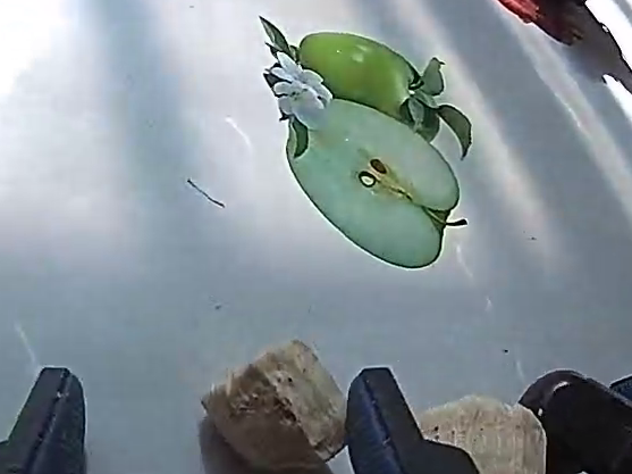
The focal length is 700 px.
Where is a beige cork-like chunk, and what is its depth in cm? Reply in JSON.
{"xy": [278, 408], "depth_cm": 11.9}
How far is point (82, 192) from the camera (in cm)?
15.6
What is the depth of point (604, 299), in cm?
20.2
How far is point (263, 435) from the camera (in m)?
0.12
